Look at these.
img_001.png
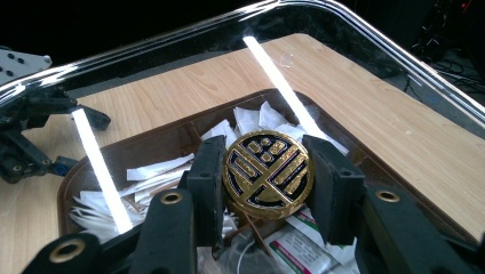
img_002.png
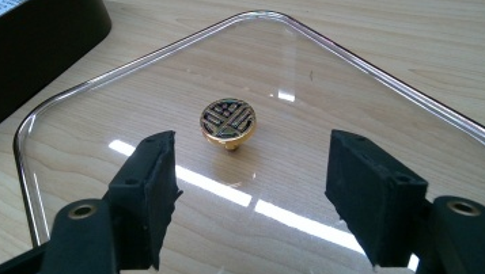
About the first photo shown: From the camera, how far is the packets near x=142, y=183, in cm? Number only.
23.4
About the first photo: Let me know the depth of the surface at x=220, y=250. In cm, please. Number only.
17.7
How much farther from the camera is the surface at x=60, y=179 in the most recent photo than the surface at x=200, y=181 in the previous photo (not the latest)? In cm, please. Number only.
11.5
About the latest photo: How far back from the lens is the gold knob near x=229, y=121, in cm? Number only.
17.1
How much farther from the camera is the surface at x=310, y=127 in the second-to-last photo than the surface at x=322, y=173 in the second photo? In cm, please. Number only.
8.6
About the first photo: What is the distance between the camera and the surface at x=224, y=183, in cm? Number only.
8.7
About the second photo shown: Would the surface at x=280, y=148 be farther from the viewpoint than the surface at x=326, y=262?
Yes
